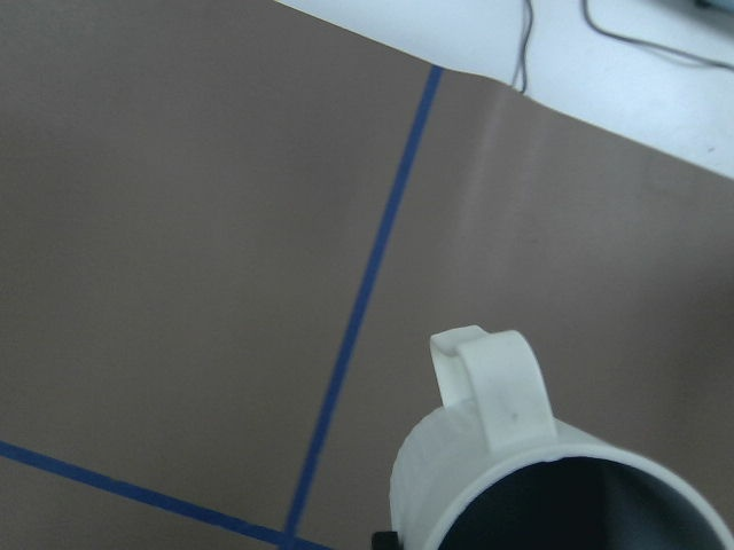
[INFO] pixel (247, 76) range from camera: 0.43 metres
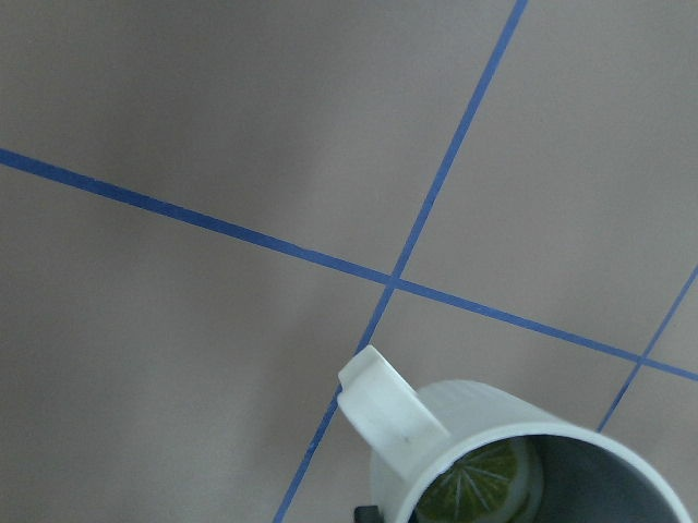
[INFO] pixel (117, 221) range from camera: 0.36 metres
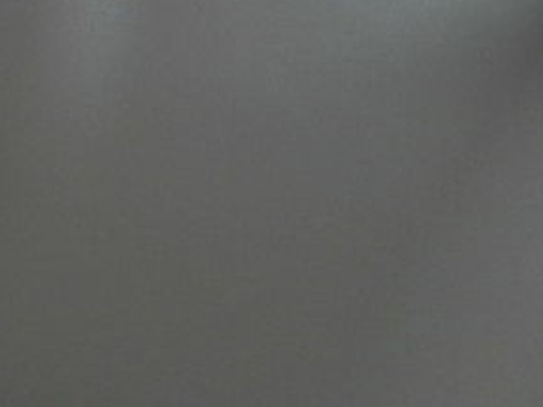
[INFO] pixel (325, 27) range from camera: 0.45 metres
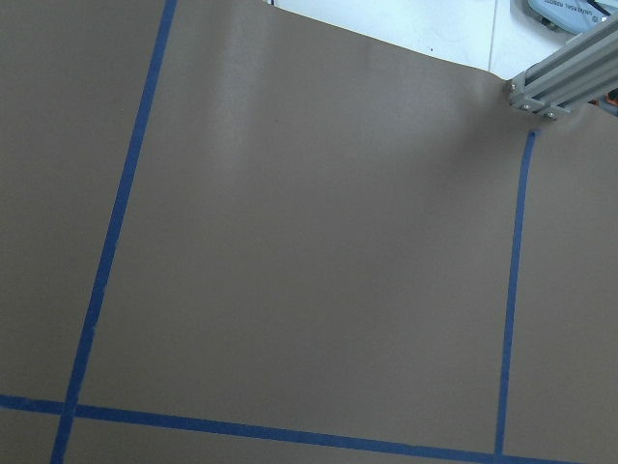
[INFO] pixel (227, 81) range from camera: 0.42 metres
